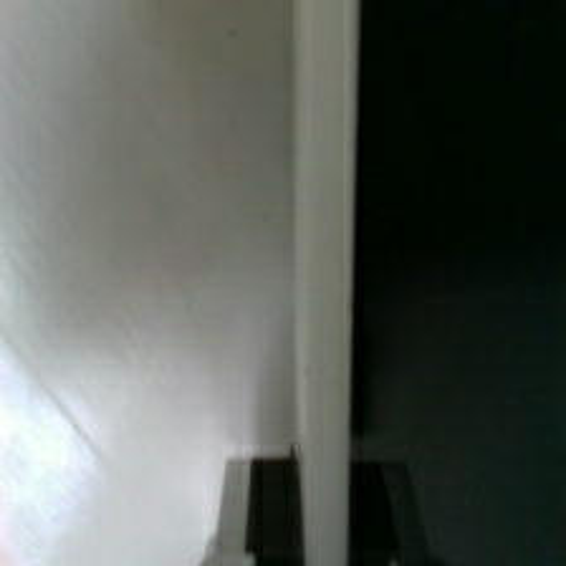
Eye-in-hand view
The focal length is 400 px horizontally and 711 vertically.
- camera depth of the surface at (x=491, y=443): 12.0 centimetres
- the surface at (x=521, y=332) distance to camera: 11.3 centimetres
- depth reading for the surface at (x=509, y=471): 12.2 centimetres
